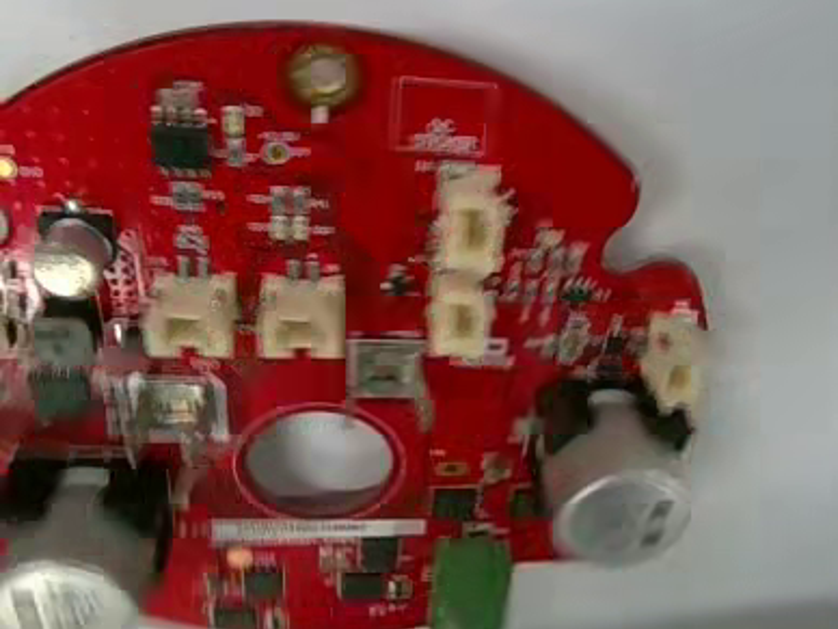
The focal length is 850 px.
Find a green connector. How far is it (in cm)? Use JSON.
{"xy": [469, 589], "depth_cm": 11.3}
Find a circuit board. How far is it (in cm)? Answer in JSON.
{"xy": [422, 258], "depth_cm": 8.9}
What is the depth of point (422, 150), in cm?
8.2
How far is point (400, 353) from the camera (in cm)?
9.6
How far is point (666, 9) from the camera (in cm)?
9.1
